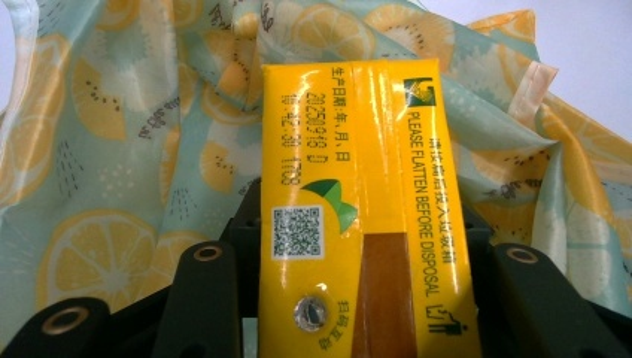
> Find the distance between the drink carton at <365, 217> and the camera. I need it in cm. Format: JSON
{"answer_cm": 7.1}
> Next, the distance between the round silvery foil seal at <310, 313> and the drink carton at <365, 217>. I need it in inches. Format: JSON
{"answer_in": 0.9}
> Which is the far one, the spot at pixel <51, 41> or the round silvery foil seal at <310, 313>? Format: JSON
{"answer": "spot at pixel <51, 41>"}
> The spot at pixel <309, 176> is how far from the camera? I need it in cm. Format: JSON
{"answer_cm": 7.3}
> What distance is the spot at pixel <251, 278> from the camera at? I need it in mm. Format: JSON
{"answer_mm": 77}
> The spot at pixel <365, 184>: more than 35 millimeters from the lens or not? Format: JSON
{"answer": true}
